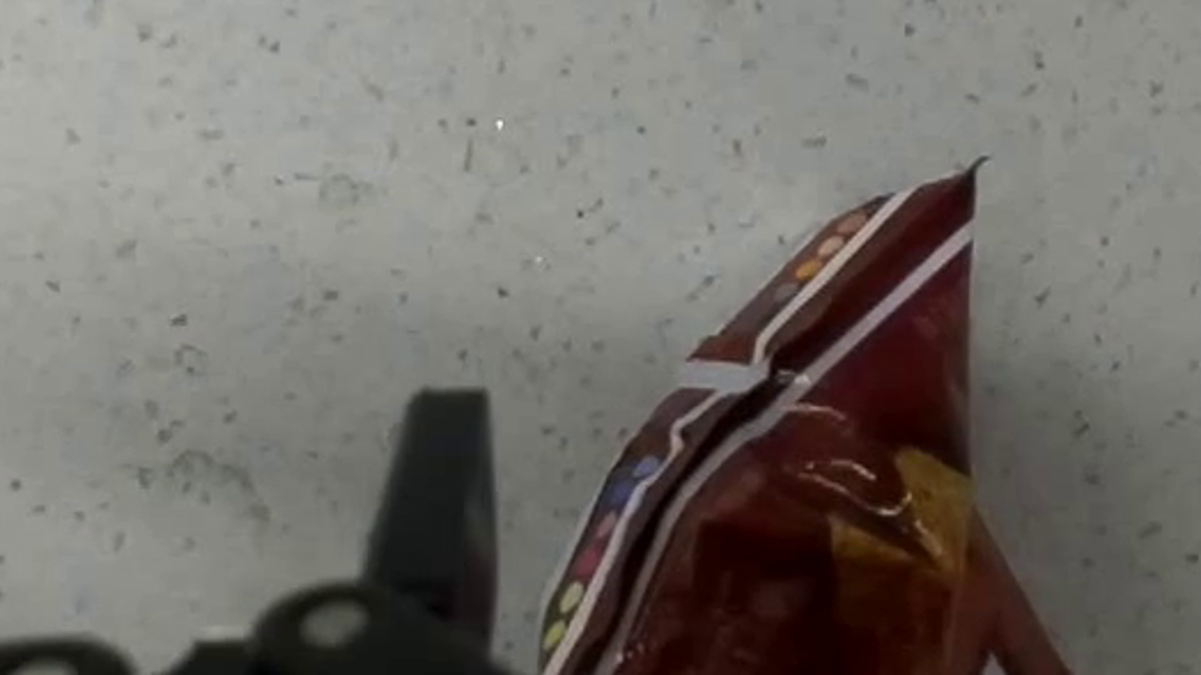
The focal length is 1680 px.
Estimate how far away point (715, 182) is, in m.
0.317
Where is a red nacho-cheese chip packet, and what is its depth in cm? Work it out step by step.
Location: (788, 600)
Opposite edges: (552, 585), (971, 490)
Size in pixels = √((971 − 552)² + (585 − 490)²) = 430 px
True size ≈ 6.9 cm
Depth = focal length × true size / size in pixels = 1680 × 6.9 / 430 = 27.0 cm
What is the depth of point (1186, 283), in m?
0.336
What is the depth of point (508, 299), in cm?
31.8
